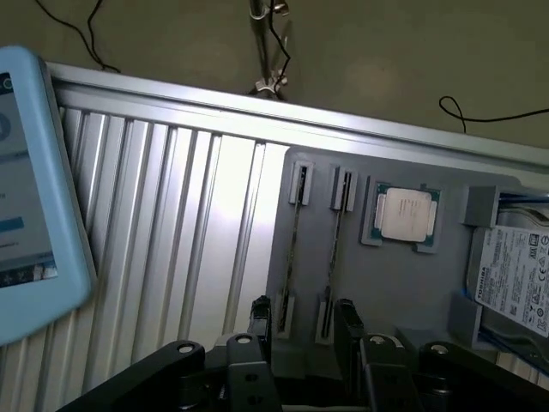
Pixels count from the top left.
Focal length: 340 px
how far apart the light blue tablet located at 34,180 and the ram located at 293,249
(a) 212mm
(b) 110mm
(a)
distance from camera to the ram located at 293,249?
(a) 288mm
(b) 138mm
(a)
Distance, the CPU located at 406,215 to the hard drive located at 514,279?
(a) 85mm
(b) 44mm
(a)
